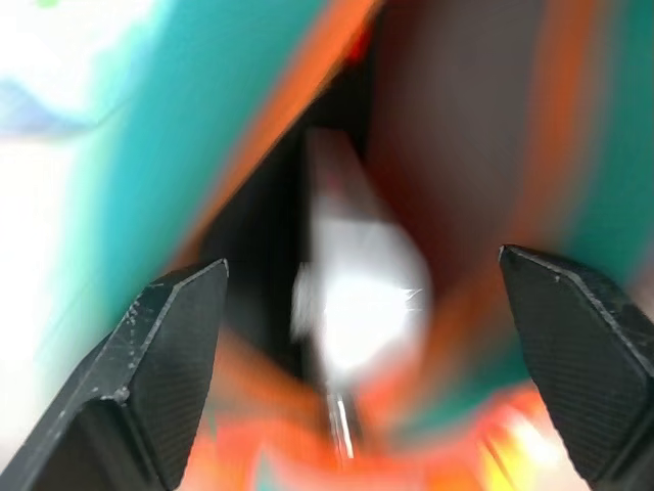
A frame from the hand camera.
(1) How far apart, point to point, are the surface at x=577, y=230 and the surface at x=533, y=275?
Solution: 0.6 inches
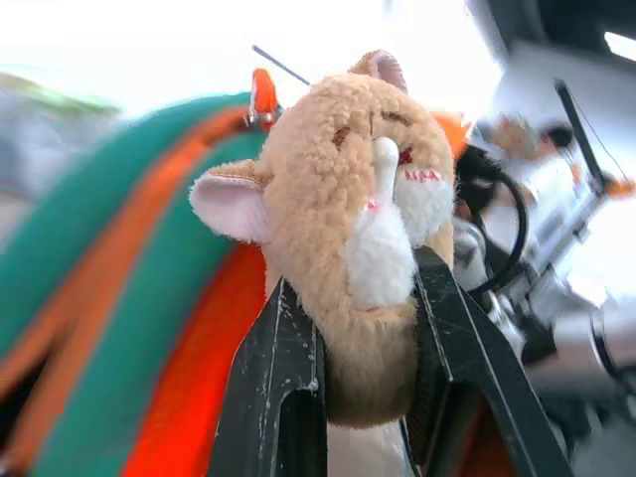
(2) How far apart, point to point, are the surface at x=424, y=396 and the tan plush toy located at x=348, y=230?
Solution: 1.2 inches
